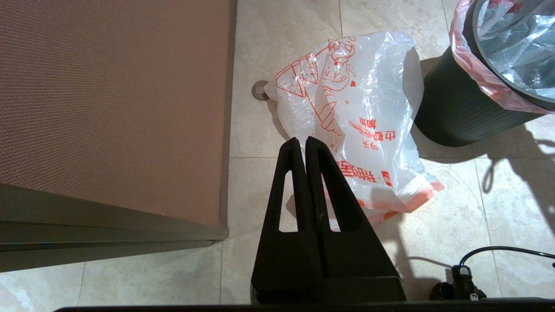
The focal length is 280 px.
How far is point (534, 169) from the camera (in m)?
0.693
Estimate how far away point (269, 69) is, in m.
0.782
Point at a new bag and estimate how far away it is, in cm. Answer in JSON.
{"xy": [360, 113], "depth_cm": 62.7}
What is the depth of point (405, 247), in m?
0.642
